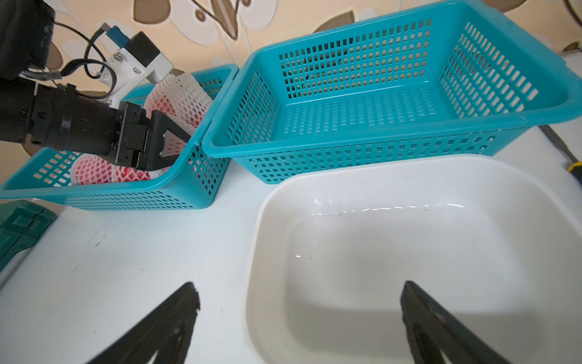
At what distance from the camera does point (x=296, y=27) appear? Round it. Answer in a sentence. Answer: As far as I can tell, point (x=296, y=27) is 36 centimetres from the camera.
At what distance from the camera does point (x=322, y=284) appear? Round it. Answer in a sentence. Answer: As far as I can tell, point (x=322, y=284) is 22 centimetres from the camera.
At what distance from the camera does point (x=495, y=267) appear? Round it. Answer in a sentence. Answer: As far as I can tell, point (x=495, y=267) is 18 centimetres from the camera.
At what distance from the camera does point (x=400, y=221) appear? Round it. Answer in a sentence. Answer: As far as I can tell, point (x=400, y=221) is 23 centimetres from the camera.
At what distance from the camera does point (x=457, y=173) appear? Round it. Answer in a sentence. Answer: As far as I can tell, point (x=457, y=173) is 20 centimetres from the camera.
